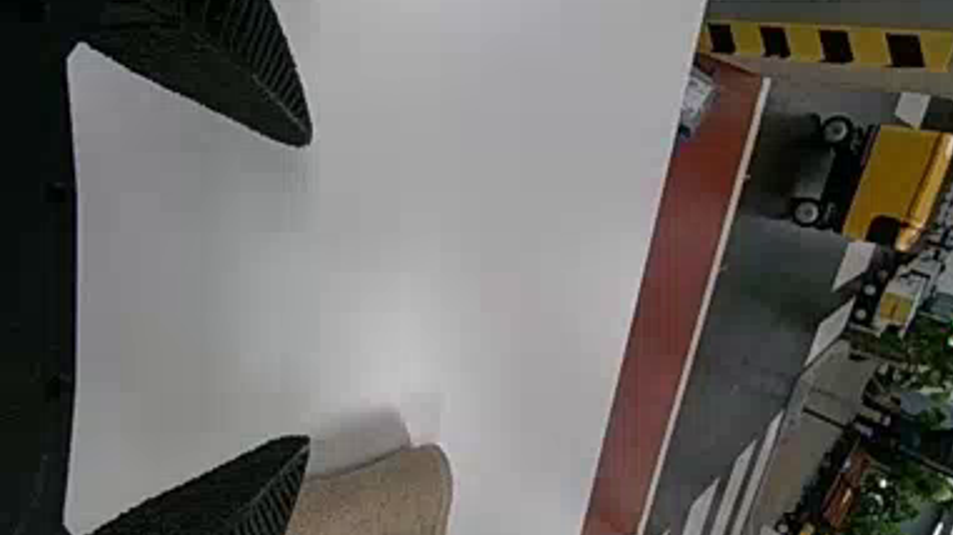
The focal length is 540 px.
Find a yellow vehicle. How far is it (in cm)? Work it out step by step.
Pixel: (871, 186)
Edges: (858, 239), (886, 125)
Size in the image = √((886 − 858)² + (239 − 125)²) = 117 px
Physical size ≈ 71.5 cm
Depth = focal length × physical size / size in the image = 540 × 71.5 / 117 = 330.0 cm
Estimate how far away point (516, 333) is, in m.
0.386
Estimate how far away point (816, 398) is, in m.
6.852
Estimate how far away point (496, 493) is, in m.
0.439
